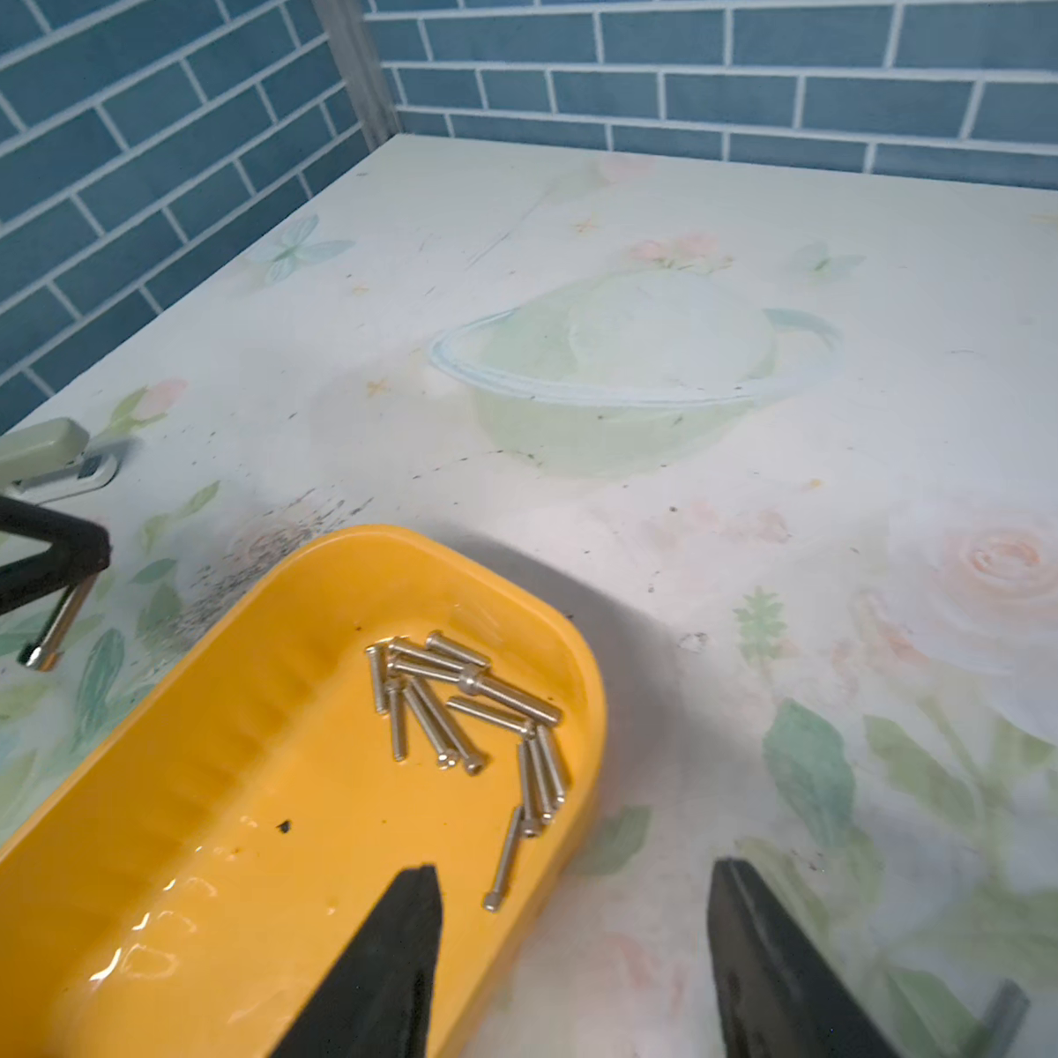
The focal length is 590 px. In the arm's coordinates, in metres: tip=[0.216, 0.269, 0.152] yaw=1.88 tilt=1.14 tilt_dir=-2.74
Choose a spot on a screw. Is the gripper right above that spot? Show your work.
Screw: pixel (517, 821)
Where the gripper would land: (640, 975)
Gap right in the picture ≈ -0.046 m
Gap up in the picture ≈ 0.048 m
Picture right, in the arm's axes = (cos(yaw), sin(yaw)) = (cos(1.88), sin(1.88)) = (-0.304, 0.953)
Picture up, in the arm's axes = (-sin(yaw), cos(yaw)) = (-0.953, -0.304)
Move = gap right * picture right + gap up * picture up = -0.046 * (-0.304, 0.953) + 0.048 * (-0.953, -0.304) = (-0.032, -0.058) m
Goal = tip + move = (0.216, 0.269) + (-0.032, -0.058) = (0.184, 0.211) m
Length of the move = sqrt((-0.032)^2 + (-0.058)^2) = 0.066 m
Lined up (within 0.02 m)? 0.066 >= 0.02, so no
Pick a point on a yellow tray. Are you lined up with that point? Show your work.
Yellow tray: pixel (152, 927)
Where the gripper would land: (640, 975)
Gap right in the picture ≈ -0.200 m
Gap up in the picture ≈ 0.015 m
Picture right, in the arm's axes = (cos(yaw), sin(yaw)) = (cos(1.88), sin(1.88)) = (-0.304, 0.953)
Picture up, in the arm's axes = (-sin(yaw), cos(yaw)) = (-0.953, -0.304)
Move = gap right * picture right + gap up * picture up = -0.200 * (-0.304, 0.953) + 0.015 * (-0.953, -0.304) = (0.047, -0.195) m
Goal = tip + move = (0.216, 0.269) + (0.047, -0.195) = (0.263, 0.074) m
Length of the move = sqrt(0.047^2 + (-0.195)^2) = 0.201 m
Lined up (within 0.02 m)? 0.201 >= 0.02, so no
